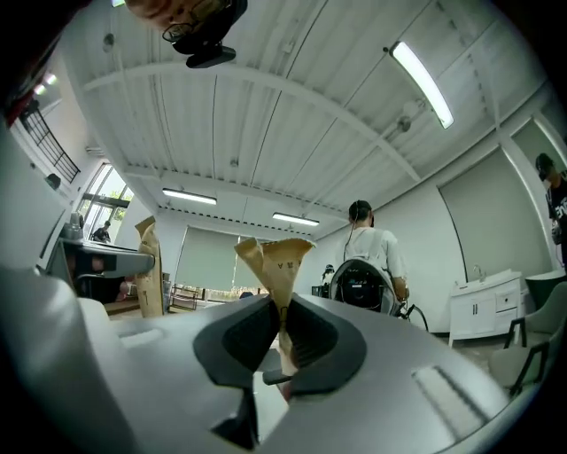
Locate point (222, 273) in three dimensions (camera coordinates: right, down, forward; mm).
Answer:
(-1841, 1434, 3810)

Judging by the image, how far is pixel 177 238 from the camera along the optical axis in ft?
11.634

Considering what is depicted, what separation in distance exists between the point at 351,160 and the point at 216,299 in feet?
15.572

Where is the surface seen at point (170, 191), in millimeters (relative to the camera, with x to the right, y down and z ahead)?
(-2221, -696, 2158)

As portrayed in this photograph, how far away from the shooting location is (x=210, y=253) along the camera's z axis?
3871 millimetres

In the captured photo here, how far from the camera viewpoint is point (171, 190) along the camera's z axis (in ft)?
7.088

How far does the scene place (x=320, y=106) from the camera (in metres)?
1.067

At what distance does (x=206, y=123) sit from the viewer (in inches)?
53.90

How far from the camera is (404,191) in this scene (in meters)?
2.066

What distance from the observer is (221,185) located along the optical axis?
2399 mm

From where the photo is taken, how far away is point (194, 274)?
347.9 cm

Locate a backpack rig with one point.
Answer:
[361, 265]

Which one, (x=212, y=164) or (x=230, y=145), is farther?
(x=212, y=164)

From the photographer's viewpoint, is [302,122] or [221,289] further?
[221,289]

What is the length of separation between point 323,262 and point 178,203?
4.838 meters

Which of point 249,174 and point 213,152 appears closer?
point 213,152

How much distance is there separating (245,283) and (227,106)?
4253mm

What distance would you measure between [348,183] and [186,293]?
4.980m

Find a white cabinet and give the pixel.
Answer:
(483, 301)
